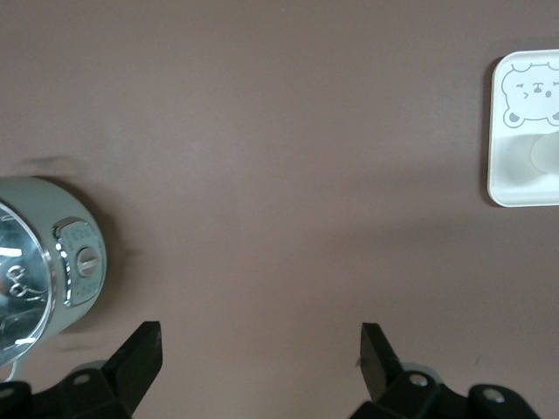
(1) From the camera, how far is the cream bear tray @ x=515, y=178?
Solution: 19.9in
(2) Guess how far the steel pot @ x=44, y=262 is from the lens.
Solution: 16.1in
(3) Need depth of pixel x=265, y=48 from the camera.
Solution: 19.4in
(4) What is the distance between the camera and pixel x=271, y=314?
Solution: 21.8in
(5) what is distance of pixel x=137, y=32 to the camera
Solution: 19.5in
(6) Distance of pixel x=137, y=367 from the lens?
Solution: 5.1in
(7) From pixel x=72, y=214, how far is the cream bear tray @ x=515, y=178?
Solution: 25.7in
